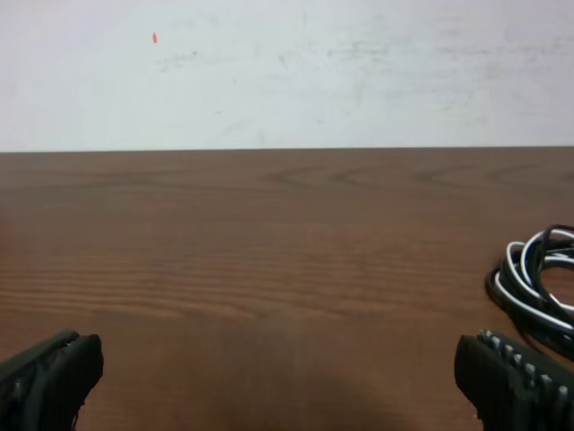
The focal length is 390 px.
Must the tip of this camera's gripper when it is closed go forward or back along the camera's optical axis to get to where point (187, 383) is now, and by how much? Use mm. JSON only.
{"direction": "forward", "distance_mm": 172}

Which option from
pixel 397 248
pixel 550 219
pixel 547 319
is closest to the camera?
pixel 547 319

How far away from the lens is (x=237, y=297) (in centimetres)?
33.8

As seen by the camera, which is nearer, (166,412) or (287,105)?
(166,412)

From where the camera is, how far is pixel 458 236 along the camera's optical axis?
0.41 metres

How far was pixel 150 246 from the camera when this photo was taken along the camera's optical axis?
403 millimetres

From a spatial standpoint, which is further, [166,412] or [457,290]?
[457,290]

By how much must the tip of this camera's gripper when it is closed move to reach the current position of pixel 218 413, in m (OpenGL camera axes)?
(-0.042, -0.094, -0.155)

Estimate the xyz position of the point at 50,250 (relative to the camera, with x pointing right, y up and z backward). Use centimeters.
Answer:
(-24.6, -3.7, -39.8)

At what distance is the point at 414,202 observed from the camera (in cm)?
46.4

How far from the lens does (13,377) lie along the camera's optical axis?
0.07 meters

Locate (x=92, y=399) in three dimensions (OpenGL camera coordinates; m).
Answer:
(-0.131, -0.124, -0.258)

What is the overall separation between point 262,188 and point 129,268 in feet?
0.64

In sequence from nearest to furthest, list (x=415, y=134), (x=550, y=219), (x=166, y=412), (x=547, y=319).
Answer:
(x=166, y=412) < (x=547, y=319) < (x=550, y=219) < (x=415, y=134)

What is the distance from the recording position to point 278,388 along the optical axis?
0.26m

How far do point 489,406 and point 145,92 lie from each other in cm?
58.7

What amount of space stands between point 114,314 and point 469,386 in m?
0.30

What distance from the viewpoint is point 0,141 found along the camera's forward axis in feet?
2.00

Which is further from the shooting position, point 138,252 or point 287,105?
point 287,105

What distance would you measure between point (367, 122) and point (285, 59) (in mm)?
153

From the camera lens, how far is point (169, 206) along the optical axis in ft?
1.54

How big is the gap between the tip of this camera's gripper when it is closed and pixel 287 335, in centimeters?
21.5

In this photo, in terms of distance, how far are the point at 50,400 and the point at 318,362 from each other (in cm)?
22.4

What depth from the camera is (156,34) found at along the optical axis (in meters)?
0.52

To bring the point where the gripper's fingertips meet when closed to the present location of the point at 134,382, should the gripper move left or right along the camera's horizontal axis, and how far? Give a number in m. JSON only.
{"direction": "left", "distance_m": 0.105}

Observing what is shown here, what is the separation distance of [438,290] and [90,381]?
0.998ft

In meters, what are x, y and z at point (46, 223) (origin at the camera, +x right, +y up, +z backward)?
(-0.279, -0.009, -0.442)
